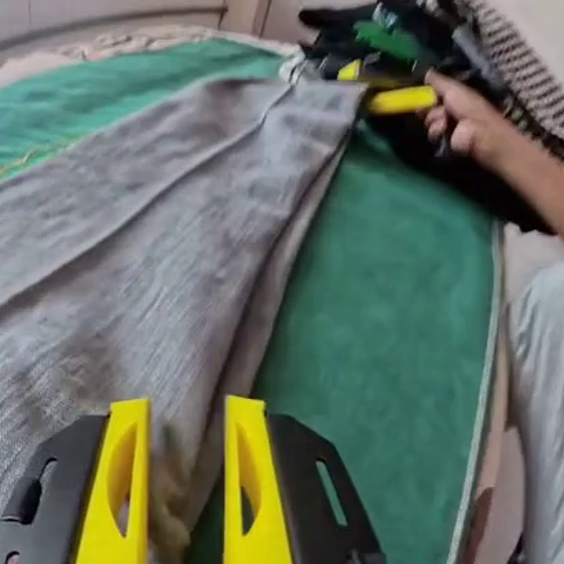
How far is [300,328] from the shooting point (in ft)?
1.217

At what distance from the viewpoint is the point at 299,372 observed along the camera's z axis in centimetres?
33.4

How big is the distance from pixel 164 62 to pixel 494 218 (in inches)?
29.38

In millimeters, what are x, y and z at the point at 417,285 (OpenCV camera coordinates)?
(162, -2, 470)

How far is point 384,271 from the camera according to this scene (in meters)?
0.468

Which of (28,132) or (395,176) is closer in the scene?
(28,132)

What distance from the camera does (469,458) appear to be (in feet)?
1.033

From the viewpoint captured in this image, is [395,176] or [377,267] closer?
[377,267]

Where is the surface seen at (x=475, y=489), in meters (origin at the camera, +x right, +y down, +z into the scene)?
(0.180, 0.163, 0.293)

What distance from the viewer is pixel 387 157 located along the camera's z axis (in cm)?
74.4

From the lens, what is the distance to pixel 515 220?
756 millimetres

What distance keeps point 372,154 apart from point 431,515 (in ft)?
2.027

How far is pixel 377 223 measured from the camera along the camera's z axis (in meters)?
0.540

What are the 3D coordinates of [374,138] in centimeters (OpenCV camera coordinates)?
(19.6, -30.0, 80.6)

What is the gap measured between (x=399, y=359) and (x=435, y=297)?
124 millimetres

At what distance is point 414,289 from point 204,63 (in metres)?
0.761

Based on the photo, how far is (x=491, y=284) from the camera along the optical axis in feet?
1.737

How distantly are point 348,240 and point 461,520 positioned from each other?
0.332m

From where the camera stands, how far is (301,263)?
0.438m

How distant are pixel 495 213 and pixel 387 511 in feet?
2.211
